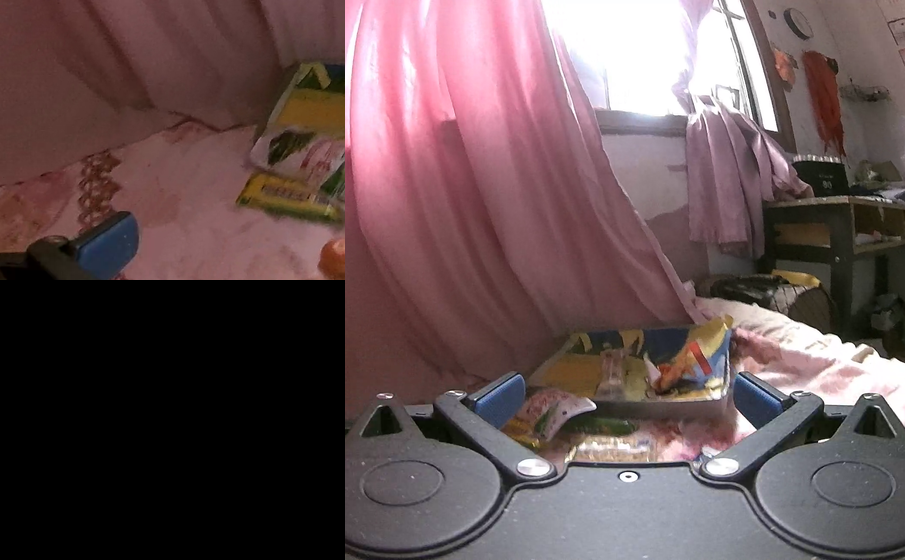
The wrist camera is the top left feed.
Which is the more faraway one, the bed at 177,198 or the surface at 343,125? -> The surface at 343,125
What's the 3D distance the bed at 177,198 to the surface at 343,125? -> 260 millimeters
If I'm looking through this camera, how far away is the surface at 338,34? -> 609 millimeters
